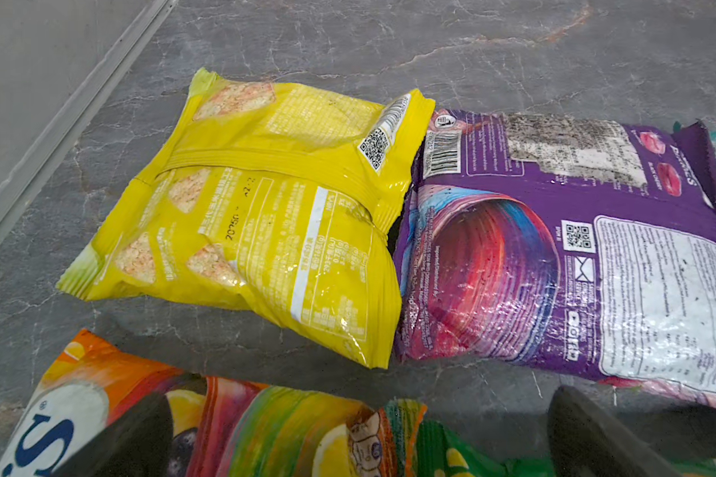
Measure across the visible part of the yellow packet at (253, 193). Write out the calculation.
Physical span ≈ 9.8 cm
Edge pixels: (226, 308), (280, 83)
Apparent span = √((280 − 226)² + (308 − 83)²) = 231 px
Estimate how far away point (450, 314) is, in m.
0.14
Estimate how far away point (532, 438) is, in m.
0.14
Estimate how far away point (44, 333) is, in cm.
16.8
